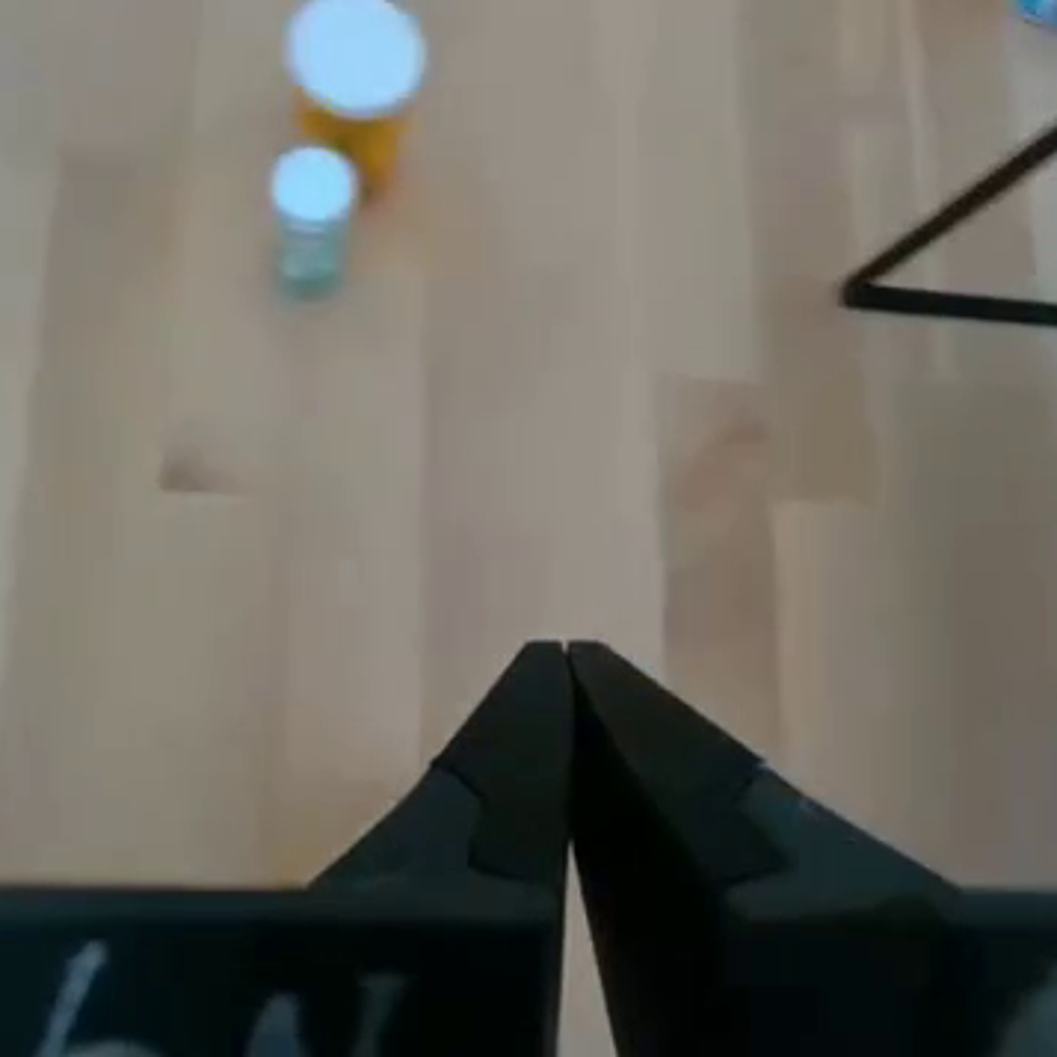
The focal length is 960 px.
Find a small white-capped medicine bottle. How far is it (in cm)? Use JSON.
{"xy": [312, 179], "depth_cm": 31.1}
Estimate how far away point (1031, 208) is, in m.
0.442
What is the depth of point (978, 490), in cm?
40.4
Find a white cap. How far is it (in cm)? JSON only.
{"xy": [353, 45], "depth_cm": 31.9}
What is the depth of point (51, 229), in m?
0.354
